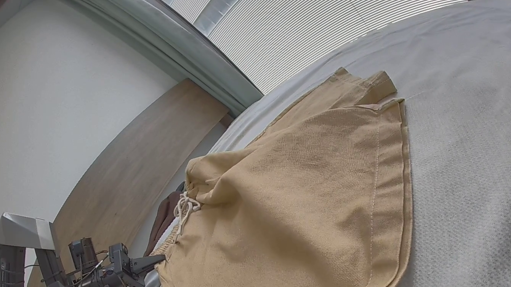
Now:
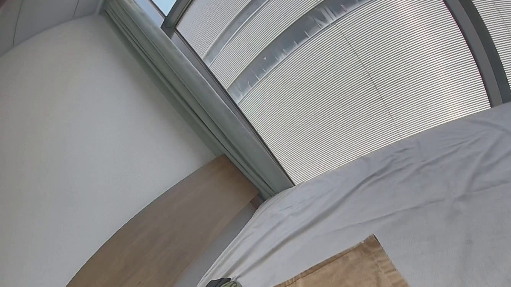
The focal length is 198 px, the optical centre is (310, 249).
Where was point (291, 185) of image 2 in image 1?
[261, 96]
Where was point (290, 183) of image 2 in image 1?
[261, 95]
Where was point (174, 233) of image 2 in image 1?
[144, 161]
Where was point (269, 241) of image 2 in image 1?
[236, 137]
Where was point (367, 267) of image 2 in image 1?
[324, 96]
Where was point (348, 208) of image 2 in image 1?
[312, 80]
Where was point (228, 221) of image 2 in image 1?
[199, 142]
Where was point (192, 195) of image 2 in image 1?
[158, 121]
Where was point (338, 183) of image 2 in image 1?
[306, 74]
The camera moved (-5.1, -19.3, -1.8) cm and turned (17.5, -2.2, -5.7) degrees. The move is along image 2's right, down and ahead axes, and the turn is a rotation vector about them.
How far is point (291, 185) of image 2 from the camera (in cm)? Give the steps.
Match in image 1: (261, 96)
Lens distortion: too large to triangulate
Depth by eye ~ 133.5 cm
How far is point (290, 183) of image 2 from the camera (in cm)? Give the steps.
Match in image 1: (261, 95)
Lens distortion: too large to triangulate
Depth by eye ~ 133.3 cm
